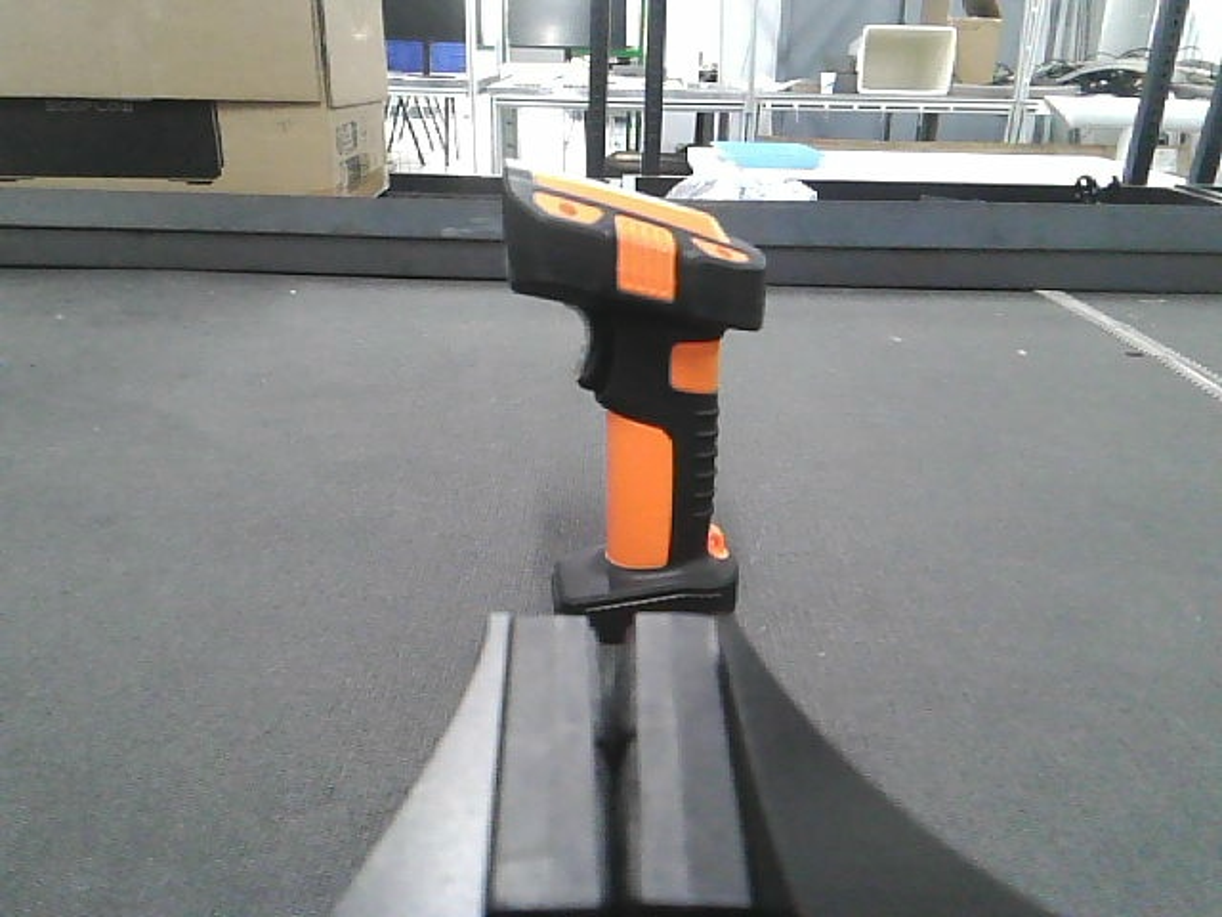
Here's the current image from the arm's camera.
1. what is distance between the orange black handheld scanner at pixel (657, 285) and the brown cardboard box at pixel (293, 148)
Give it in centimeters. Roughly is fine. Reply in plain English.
Roughly 76 cm in a straight line.
